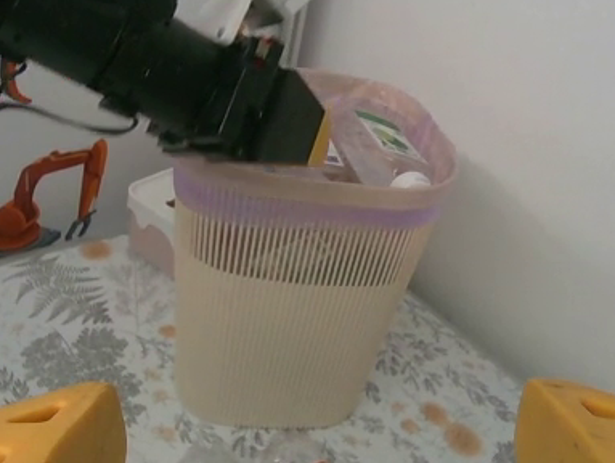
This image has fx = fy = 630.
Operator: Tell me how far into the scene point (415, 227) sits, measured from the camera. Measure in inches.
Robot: I'd estimate 20.7 in.
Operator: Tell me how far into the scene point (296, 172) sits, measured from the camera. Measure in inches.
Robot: I'd estimate 21.6 in.
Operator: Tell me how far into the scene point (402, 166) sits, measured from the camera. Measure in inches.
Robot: I'd estimate 22.5 in.
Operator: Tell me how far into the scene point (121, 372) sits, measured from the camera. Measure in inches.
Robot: I'd estimate 26.8 in.
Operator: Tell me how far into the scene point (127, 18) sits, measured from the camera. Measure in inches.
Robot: I'd estimate 11.9 in.
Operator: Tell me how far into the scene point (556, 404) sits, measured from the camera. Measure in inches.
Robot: I'd estimate 3.3 in.
